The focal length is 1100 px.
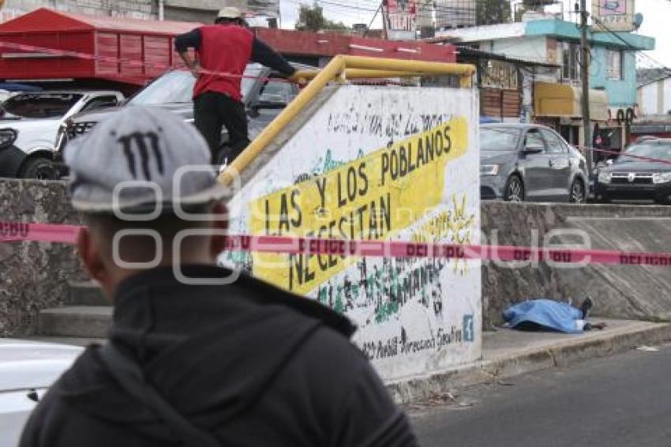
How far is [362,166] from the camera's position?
26.3ft

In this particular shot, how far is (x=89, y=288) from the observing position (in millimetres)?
9031

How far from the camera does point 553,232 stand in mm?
12586

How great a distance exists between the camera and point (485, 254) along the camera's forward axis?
9336 millimetres

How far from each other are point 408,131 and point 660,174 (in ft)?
49.8

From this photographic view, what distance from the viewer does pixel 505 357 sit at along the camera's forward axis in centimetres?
916

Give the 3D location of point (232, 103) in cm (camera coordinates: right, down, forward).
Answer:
(-91, -106, 977)

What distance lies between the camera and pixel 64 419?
173 cm

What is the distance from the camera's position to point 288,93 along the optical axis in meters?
13.1

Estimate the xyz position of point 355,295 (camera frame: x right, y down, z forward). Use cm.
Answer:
(15, 52, 799)

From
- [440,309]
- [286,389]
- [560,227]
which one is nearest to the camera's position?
[286,389]

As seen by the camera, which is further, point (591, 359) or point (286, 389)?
point (591, 359)

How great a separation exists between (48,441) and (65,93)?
45.9ft

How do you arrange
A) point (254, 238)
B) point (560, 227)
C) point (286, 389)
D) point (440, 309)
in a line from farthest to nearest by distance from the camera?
point (560, 227) → point (440, 309) → point (254, 238) → point (286, 389)

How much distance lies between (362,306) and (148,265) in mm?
6280

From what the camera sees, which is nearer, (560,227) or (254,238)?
(254,238)

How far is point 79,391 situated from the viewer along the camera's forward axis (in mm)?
1726

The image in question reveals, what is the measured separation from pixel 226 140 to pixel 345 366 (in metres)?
9.28

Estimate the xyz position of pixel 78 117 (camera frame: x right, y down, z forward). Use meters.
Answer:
(-3.12, -1.29, 13.38)

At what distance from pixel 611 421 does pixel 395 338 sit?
5.59 feet

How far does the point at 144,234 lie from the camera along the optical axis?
71.9 inches

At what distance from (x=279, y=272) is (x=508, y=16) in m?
74.9

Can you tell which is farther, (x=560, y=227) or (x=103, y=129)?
(x=560, y=227)
